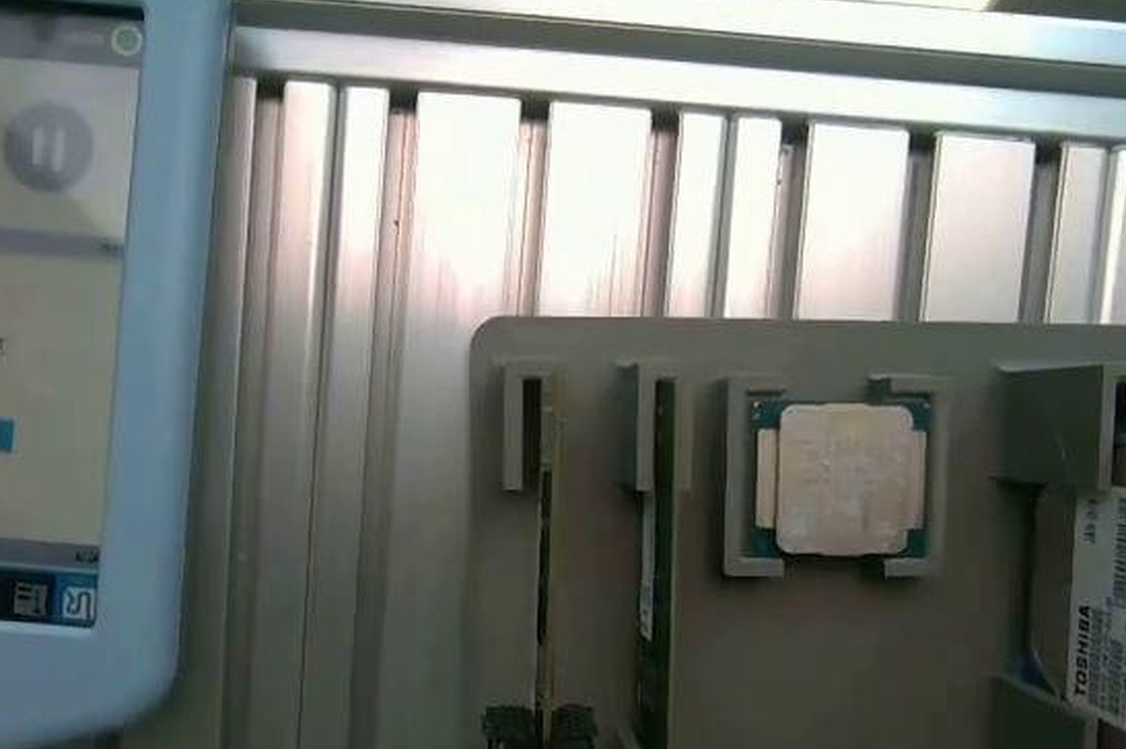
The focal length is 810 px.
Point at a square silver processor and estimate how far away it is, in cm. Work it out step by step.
Position in the image: (840, 468)
Edge pixels: (758, 480), (923, 480)
Apparent size = 923 − 758 = 165 px
True size ≈ 4.8 cm
Distance = focal length × true size / apparent size = 810 × 4.8 / 165 = 23.6 cm
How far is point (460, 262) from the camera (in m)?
0.247
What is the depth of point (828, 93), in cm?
24.6
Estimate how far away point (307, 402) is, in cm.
24.8
